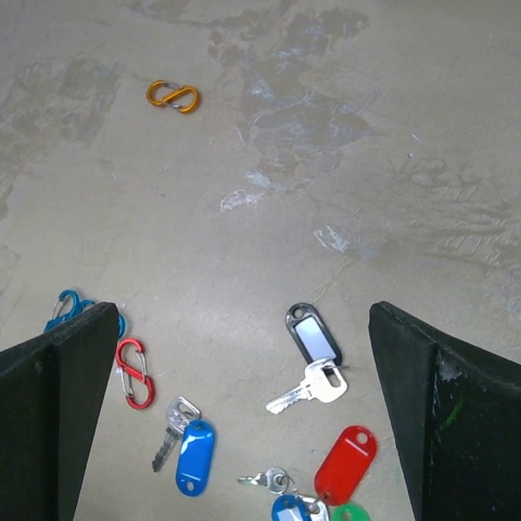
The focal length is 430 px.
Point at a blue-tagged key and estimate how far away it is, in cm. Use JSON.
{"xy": [199, 434], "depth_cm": 27.9}
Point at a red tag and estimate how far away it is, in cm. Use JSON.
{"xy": [348, 460], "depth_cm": 24.5}
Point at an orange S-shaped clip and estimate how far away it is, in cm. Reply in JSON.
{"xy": [179, 91], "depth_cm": 34.6}
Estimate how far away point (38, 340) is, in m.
0.105
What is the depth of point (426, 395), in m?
0.104
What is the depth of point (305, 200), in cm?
29.0
